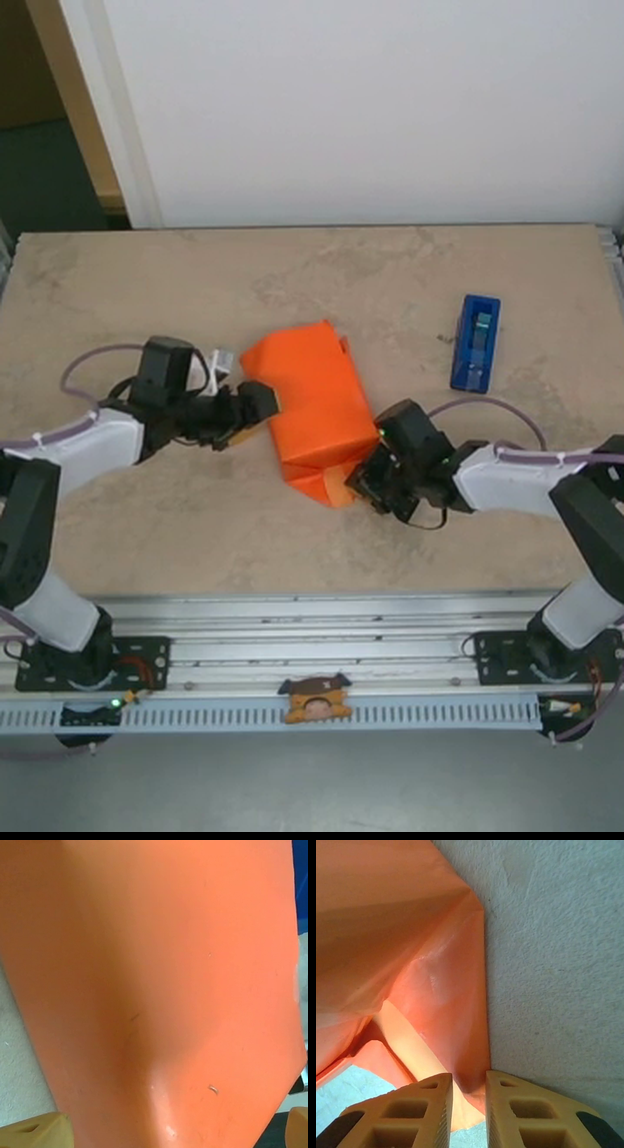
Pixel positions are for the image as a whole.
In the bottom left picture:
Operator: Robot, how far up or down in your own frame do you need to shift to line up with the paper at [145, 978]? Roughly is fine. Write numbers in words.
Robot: four centimetres up
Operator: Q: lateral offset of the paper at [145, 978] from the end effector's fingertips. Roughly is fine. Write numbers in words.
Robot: one centimetre to the left
